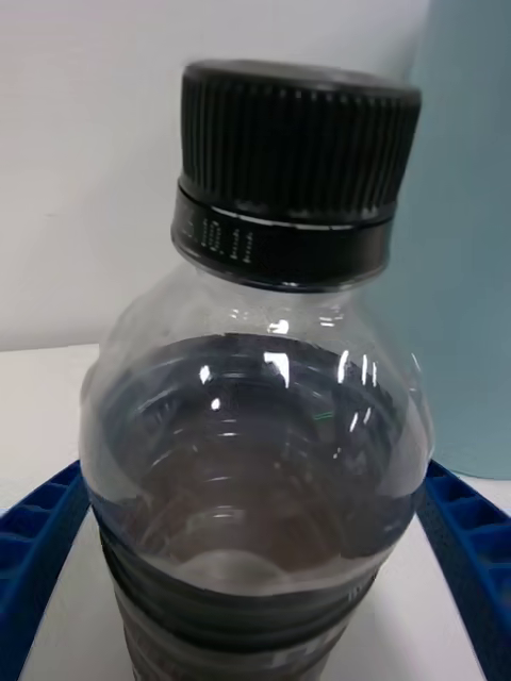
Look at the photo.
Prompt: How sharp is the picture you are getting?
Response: Somewhat soft and slightly blurry.

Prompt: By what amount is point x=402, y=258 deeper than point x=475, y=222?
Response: 0.035 m

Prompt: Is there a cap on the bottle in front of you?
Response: Yes, there is.

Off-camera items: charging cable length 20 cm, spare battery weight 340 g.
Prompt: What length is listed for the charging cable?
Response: The charging cable is listed as 20 cm long.

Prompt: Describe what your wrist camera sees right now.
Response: A clear plastic bottle with a black ribbed cap stands close to the camera on a white surface, with a dark band around its body. Blue gripper fingers show at the lower left and right edges. Behind it are a plain white wall and a smooth pale blue-green object on the right.

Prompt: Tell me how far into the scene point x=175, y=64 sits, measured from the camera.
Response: 0.220 m

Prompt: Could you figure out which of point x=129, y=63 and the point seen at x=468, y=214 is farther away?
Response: Point x=129, y=63

